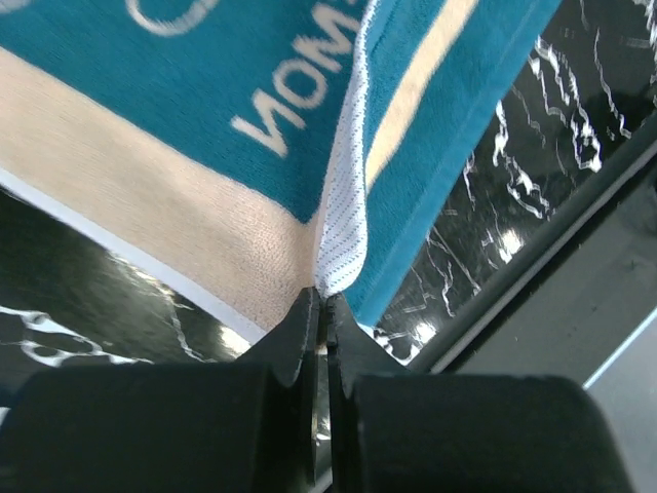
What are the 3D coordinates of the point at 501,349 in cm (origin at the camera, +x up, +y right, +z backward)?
(-8.1, 14.0, -32.4)

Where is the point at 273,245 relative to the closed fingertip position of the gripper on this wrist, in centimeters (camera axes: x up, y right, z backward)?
(2.2, -3.0, -7.6)

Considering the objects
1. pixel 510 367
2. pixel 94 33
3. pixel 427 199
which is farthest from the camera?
pixel 510 367

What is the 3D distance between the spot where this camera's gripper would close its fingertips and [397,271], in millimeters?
137

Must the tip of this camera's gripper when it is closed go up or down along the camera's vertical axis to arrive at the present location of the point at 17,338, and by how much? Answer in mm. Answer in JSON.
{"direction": "down", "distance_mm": 28}

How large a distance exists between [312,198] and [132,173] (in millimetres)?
95

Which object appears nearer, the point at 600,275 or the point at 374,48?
the point at 374,48

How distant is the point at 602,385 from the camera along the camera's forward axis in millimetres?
374

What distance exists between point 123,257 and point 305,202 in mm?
105

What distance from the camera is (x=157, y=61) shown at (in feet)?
0.651

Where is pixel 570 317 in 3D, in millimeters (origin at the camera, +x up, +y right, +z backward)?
(-58, 206, -340)

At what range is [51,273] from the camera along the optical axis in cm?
21.2

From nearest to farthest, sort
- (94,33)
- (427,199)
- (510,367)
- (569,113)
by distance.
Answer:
(94,33) < (427,199) < (569,113) < (510,367)

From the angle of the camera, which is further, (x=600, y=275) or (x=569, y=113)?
(x=600, y=275)

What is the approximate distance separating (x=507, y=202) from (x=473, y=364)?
5.11 inches

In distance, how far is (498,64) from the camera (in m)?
0.266

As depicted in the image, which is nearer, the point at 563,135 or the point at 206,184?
the point at 206,184

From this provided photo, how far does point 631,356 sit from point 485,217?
23.2 centimetres

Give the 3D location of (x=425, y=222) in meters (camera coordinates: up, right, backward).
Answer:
(0.019, 0.066, -0.275)

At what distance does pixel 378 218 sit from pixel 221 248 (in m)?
0.101

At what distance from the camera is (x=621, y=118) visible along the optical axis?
0.312 metres

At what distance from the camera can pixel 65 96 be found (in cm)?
19.3

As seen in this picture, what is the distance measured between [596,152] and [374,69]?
0.209 m

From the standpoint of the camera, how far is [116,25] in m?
0.191

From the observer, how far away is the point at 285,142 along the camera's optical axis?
0.223 meters

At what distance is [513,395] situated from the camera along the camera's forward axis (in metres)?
0.032

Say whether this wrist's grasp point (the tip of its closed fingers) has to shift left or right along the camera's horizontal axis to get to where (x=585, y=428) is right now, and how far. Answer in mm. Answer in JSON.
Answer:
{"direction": "right", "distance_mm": 22}
